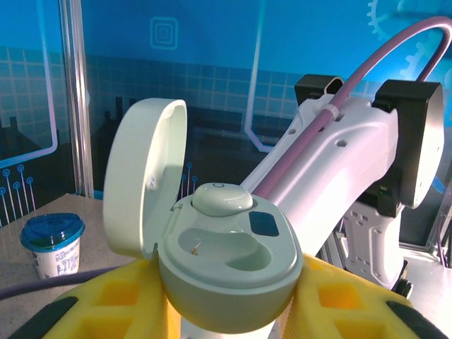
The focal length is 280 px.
What distance is there between the lid at column 46, row 233 and the charging case at column 231, row 257, in cm? Number only.
Answer:
49.7
From the image, estimate how long the earbud at column 217, row 200 really is. [cm] Number only.
Answer:
2.1
Need depth of the charging case at column 231, row 257 from the camera. [cm] Number only.
Answer:
7.6
